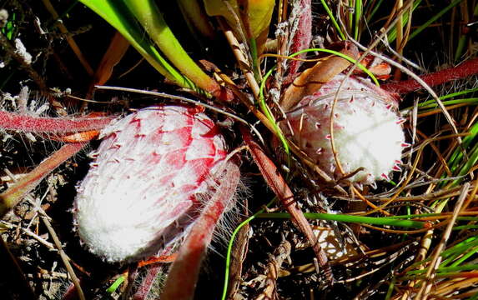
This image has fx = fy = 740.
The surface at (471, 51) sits 15 centimetres from the camera.
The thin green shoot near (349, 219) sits 13 centimetres from the camera.
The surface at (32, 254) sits 15 centimetres from the camera.
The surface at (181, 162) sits 13 centimetres from the camera.
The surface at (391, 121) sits 13 centimetres from the camera.
